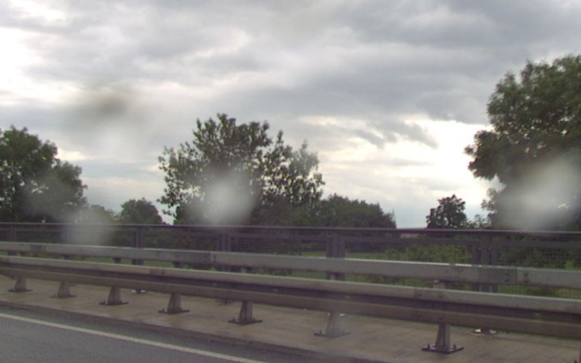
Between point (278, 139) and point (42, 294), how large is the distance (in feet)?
88.8

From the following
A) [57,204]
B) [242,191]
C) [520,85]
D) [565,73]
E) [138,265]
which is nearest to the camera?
[138,265]

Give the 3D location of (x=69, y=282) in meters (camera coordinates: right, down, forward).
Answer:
(-3.32, 1.48, 10.48)

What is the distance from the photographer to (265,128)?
37.7m

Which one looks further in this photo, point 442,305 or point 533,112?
point 533,112

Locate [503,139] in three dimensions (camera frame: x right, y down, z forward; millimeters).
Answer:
(8127, -1543, 27100)

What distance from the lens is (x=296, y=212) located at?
40473mm

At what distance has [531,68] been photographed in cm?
3033

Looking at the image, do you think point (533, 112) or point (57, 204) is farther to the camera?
point (57, 204)

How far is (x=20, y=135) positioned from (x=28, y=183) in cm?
432

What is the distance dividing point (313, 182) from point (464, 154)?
11611mm

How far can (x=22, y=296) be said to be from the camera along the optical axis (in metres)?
11.9

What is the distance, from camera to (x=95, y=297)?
39.1ft

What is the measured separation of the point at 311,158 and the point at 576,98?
49.7 ft

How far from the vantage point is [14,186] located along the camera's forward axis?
162 feet

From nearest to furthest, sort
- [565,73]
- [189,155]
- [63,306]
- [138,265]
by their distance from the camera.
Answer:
[138,265]
[63,306]
[565,73]
[189,155]

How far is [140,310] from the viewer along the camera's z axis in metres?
10.1

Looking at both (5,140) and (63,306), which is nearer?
(63,306)

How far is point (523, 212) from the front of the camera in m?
26.6

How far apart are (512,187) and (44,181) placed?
120ft

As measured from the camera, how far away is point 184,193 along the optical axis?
36.8 metres

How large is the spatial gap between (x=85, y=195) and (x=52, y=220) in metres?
4.43

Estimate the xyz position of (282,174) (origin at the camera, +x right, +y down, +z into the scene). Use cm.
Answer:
(-48, -38, 3733)
